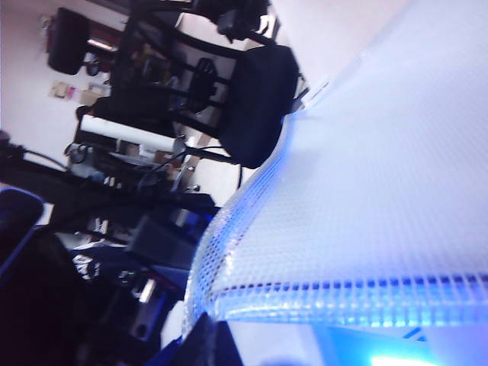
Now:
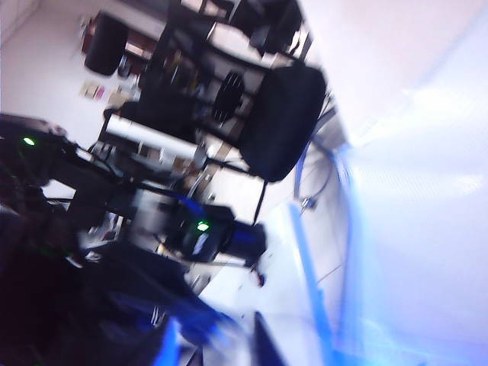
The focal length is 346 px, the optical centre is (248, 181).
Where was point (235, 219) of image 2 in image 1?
[216, 205]
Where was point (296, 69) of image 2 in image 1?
[267, 47]
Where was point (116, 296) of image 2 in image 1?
moved
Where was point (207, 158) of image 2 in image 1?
[187, 150]
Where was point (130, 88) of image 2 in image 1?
[102, 85]
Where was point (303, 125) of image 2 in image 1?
[280, 107]
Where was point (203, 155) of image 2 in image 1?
[181, 145]
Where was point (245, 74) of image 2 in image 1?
[216, 60]
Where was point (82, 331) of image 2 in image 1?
on the gripper
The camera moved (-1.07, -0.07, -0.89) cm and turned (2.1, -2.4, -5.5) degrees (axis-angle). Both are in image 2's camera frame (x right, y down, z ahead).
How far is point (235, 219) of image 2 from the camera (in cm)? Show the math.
In image 1: (216, 205)
Lens distortion: small
Corrected for the turn = (216, 205) rotated by (-2.1, 2.4, 5.5) degrees = (228, 215)
Disparity in x = 228 - 235 = -7 px, too small to triangulate
Depth ~ 52.7 cm
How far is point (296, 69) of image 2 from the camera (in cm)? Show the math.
In image 1: (267, 47)
Lens distortion: small
Corrected for the turn = (267, 47) rotated by (-2.1, 2.4, 5.5) degrees = (293, 64)
Disparity in y = 64 - 69 = -5 px, too small to triangulate
Depth ~ 143.9 cm
